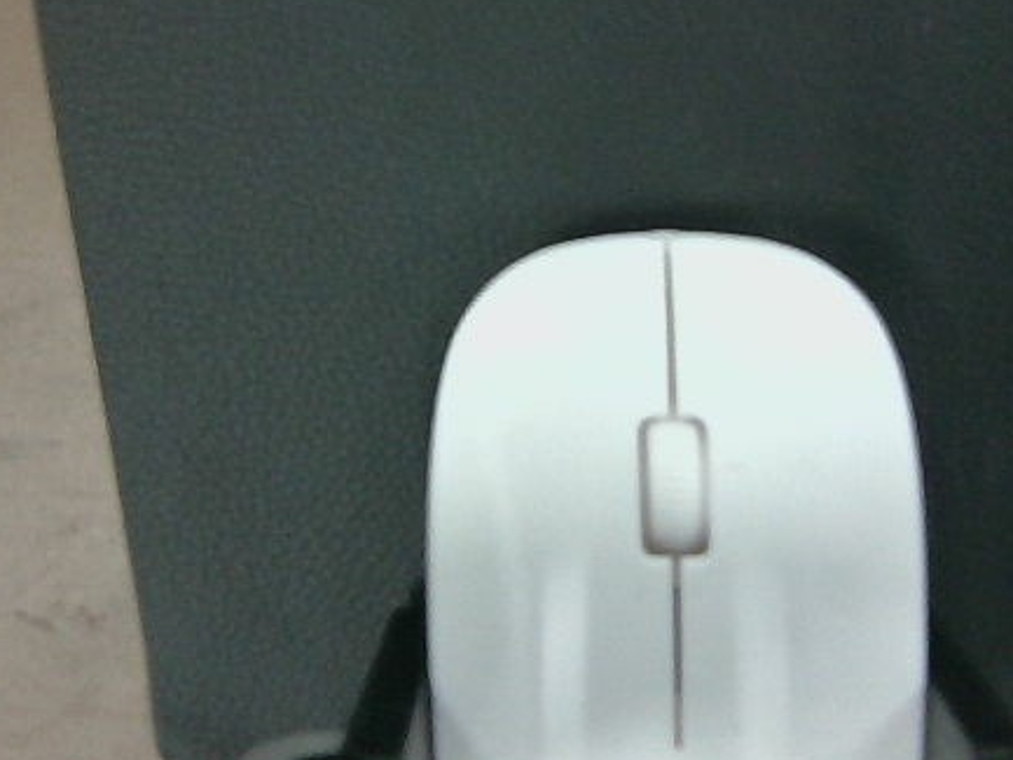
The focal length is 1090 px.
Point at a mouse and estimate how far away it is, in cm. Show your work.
Pixel: (677, 618)
Opposite edges: (429, 529), (922, 529)
Span in the image = 922 - 429 = 493 px
Physical span: about 5.7 cm
Depth = focal length * physical span / span in the image = 1090 * 5.7 / 493 = 12.6 cm
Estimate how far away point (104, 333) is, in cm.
14.5
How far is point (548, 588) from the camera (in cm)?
12.5
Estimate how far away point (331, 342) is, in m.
0.144
